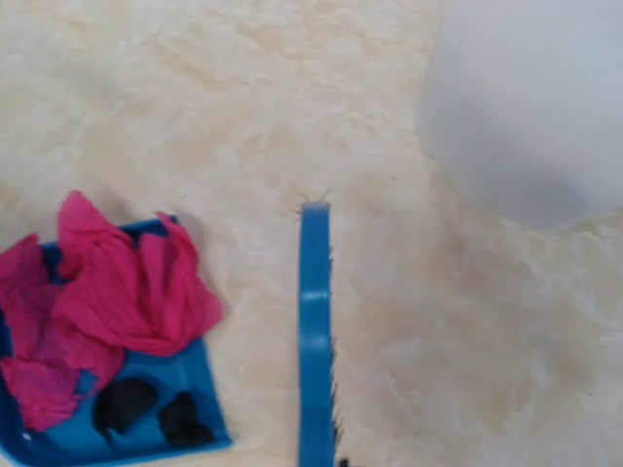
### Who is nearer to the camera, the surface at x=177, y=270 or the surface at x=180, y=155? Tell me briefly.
The surface at x=177, y=270 is in front.

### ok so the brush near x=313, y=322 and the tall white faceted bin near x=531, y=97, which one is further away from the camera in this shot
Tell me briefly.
The farther one is the tall white faceted bin.

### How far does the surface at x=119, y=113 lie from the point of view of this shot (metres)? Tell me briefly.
0.299 meters, roughly.

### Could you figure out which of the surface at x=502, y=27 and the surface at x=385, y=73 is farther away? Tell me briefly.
My answer is the surface at x=385, y=73.

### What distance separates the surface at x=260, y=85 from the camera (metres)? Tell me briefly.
0.321 meters.

